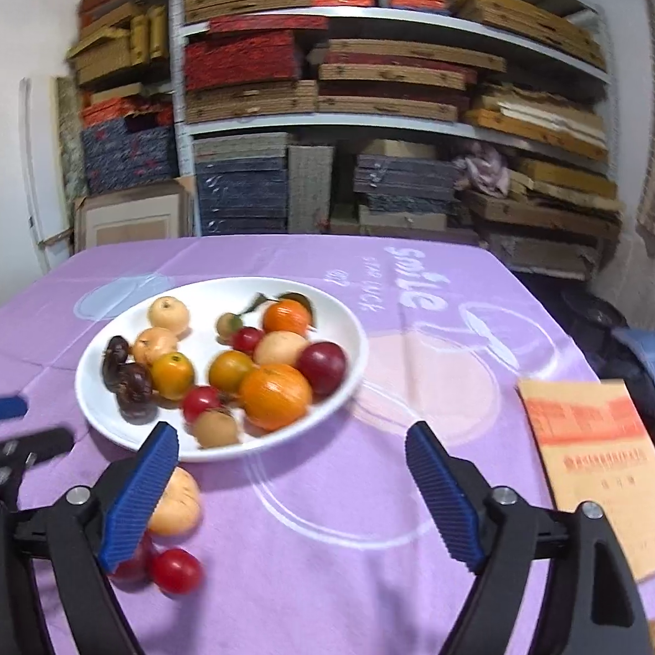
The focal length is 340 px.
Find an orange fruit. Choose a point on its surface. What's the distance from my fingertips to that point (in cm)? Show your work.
Where the fingertips would meet: pixel (293, 431), depth: about 12.9 cm
Orange fruit: pixel (276, 394), depth: about 21.9 cm
Ahead = object depth - fingertip depth = 21.9 - 12.9 = 9.0 cm
Right of the fingertips: about -1.1 cm
Down from the fingertips: about 0.0 cm
Distance = sqrt(ahead^2 + right^2 + down^2) = sqrt(9.0^2 + (-1.1)^2 + 0.0^2) = 9.1 cm
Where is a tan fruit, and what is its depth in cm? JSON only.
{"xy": [168, 311], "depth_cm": 32.6}
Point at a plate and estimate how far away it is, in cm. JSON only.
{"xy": [208, 299], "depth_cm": 38.6}
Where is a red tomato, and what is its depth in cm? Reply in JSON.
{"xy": [178, 572], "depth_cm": 13.7}
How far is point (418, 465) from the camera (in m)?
0.098
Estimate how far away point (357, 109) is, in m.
1.028
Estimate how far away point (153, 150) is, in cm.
127.8
